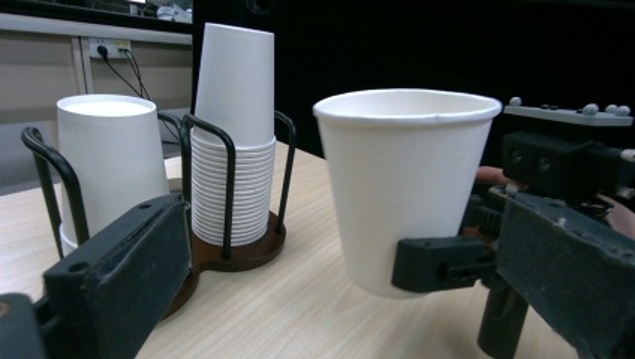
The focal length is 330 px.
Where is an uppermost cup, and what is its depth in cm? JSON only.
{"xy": [234, 93], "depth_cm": 24.9}
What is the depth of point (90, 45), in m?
1.373
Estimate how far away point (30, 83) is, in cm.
122.1
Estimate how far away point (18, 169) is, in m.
1.487
